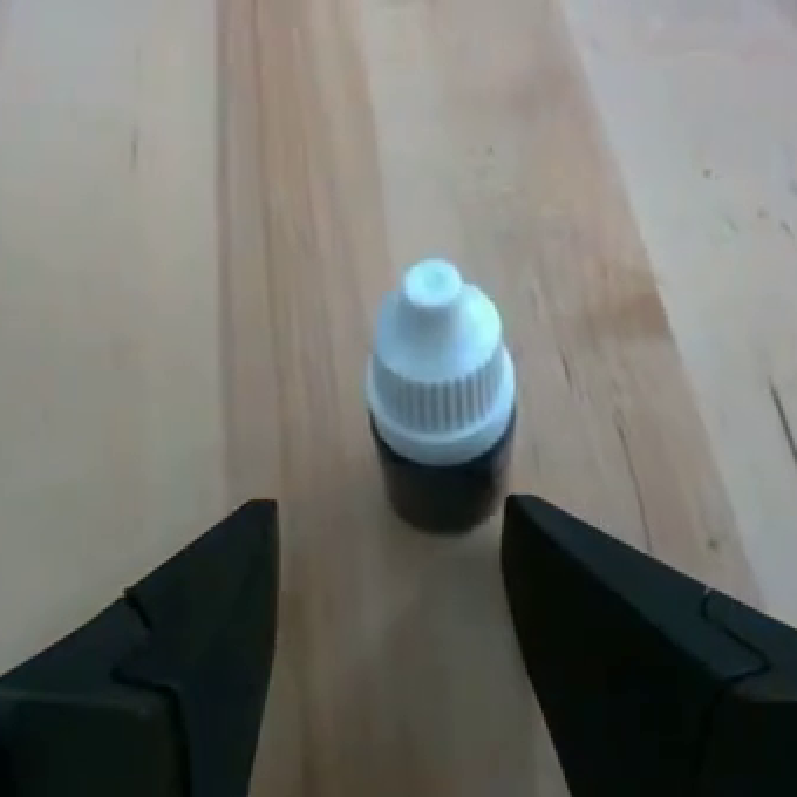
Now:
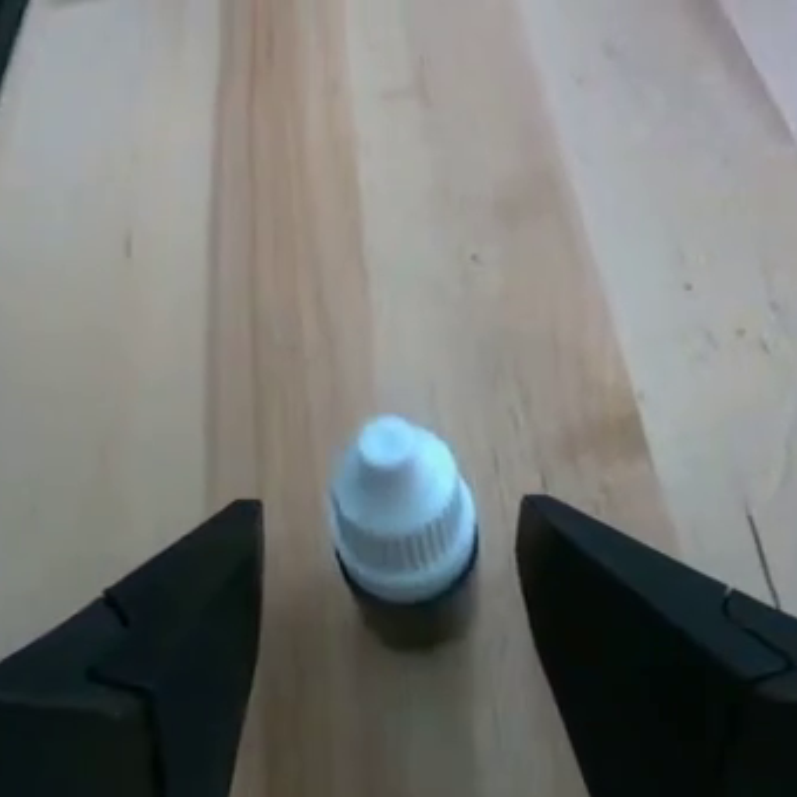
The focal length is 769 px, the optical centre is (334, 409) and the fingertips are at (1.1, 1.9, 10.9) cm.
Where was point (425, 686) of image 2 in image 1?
[456, 565]
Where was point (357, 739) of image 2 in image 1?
[390, 618]
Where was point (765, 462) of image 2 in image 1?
[788, 339]
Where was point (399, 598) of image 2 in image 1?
[436, 460]
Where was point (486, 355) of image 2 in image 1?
[502, 242]
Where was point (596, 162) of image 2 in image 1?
[611, 56]
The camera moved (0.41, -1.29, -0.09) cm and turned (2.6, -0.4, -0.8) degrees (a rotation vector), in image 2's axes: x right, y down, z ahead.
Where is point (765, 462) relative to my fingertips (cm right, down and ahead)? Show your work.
Same point in image 1: (788, 339)
Lens distortion: small
With the camera's turn undone = (788, 339) rotated by (-2.6, 0.4, 0.8) degrees = (795, 380)
Disparity in y = 380 - 462 = -82 px
Pixels from centre = 380 - 409 = -29 px
Depth = (focal length · move down - pixels from centre · move ahead) / disparity = (769 · (-1.29) - (-29) · (-0.09)) / (-82) = (-992.01 - 2.61) / (-82) = -994.62 / (-82) = 12.1 cm
Right of the camera = (x - centre x) · depth / focal length = (765 - 334) · 12.1 / 769 = 6.8 cm
Down from the camera = (y - centre y) · depth / focal length = (462 - 409) · 12.1 / 769 = 0.8 cm
From the fingertips = (right, down, depth) - fingertips = (6.8, 0.8, 12.1) - (1.1, 1.9, 10.9) = (5.7, -1.1, 1.2) cm
Between the fingers? no
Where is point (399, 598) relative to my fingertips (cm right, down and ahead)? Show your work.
Same point in image 1: (436, 460)
Lens distortion: small
With the camera's turn undone = (436, 460) rotated by (-2.6, 0.4, 0.8) degrees = (441, 497)
Disparity in y = 497 - 598 = -101 px
Pixels from centre = 497 - 409 = 88 px
Depth = (focal length · move down - pixels from centre · move ahead) / disparity = (769 · (-1.29) - 88 · (-0.09)) / (-101) = (-992.01 - (-7.92)) / (-101) = -984.09 / (-101) = 9.7 cm
Right of the camera = (x - centre x) · depth / focal length = (399 - 334) · 9.7 / 769 = 0.8 cm
Down from the camera = (y - centre y) · depth / focal length = (598 - 409) · 9.7 / 769 = 2.4 cm
From the fingertips = (right, down, depth) - fingertips = (0.8, 2.4, 9.7) - (1.1, 1.9, 10.9) = (-0.3, 0.5, -1.2) cm
Between the fingers? yes
